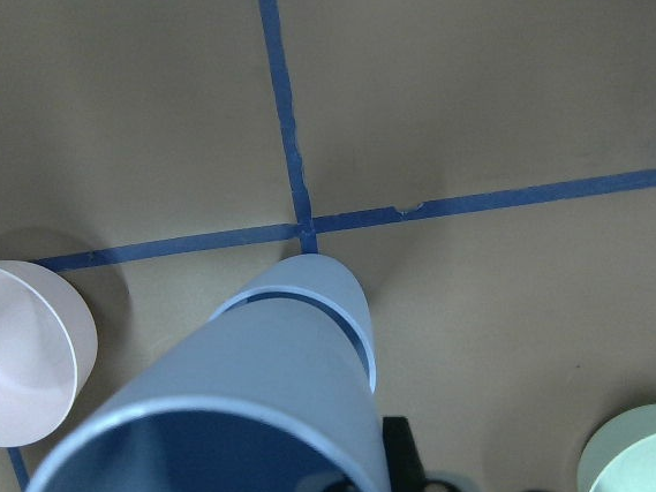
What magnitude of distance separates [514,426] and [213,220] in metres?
0.23

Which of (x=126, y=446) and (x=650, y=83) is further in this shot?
(x=650, y=83)

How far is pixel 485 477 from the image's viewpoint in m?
0.34

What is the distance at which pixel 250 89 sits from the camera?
0.30 metres

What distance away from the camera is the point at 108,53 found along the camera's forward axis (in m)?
0.31

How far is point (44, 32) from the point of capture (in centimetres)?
31.0

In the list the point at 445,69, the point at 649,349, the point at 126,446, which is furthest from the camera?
the point at 649,349

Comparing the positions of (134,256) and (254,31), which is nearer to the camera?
(254,31)

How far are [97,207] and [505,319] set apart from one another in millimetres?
256

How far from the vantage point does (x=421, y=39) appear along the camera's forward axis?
28.8cm

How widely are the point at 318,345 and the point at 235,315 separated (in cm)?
3.2

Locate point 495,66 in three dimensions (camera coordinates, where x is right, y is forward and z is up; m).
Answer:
(0.089, 0.286, 0.096)

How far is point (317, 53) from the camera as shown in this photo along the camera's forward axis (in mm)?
296

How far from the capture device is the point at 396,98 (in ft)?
0.97

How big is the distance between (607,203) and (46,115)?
327 millimetres

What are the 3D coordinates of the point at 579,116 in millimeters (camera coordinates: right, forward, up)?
(135, 287, 69)

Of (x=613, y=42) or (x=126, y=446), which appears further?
(x=613, y=42)

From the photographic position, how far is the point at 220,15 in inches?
11.70

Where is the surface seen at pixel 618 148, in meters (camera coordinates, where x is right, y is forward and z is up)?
(0.157, 0.288, 0.053)

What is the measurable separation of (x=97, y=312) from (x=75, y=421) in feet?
0.28

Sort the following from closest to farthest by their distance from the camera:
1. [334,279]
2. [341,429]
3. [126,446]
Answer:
[341,429] → [126,446] → [334,279]

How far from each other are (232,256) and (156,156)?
74 millimetres

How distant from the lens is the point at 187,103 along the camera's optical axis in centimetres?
31.0
